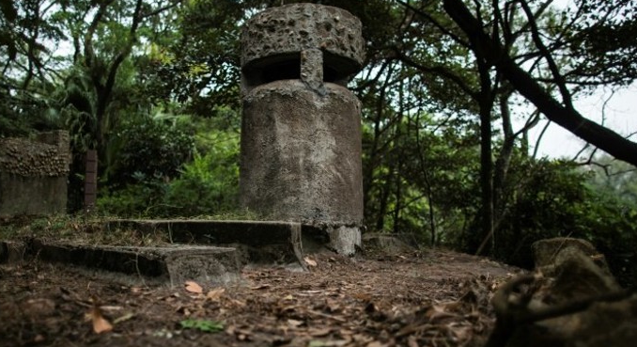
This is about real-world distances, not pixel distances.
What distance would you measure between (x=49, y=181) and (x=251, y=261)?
3.78 meters

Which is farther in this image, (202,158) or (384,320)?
(202,158)

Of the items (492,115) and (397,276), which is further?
(492,115)

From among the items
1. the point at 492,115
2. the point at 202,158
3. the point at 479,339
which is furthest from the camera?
the point at 202,158

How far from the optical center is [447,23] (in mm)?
8113

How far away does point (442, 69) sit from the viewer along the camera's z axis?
6456 mm

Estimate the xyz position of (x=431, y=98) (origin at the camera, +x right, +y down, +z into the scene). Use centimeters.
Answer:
(177, -118, 763)

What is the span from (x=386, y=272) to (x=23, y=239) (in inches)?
100

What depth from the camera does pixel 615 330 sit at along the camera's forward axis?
4.91ft

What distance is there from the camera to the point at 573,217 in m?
5.81

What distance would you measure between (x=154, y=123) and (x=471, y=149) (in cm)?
690

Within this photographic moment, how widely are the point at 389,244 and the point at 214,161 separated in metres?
6.54

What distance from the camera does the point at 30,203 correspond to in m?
5.48

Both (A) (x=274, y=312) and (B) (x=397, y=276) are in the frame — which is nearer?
(A) (x=274, y=312)

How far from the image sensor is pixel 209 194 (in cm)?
804

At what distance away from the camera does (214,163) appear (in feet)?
34.1

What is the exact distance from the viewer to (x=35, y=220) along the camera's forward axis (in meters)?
4.14

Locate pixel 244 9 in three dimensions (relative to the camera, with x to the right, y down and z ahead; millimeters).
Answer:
(-1210, -2679, 7916)

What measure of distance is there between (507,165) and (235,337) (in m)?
6.25

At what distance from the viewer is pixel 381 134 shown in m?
8.61

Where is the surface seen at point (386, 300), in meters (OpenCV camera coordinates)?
(0.33, 0.61, 2.34)

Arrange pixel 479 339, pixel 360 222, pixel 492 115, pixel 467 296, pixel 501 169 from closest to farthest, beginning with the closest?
pixel 479 339 < pixel 467 296 < pixel 360 222 < pixel 501 169 < pixel 492 115

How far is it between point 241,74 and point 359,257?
77.5 inches
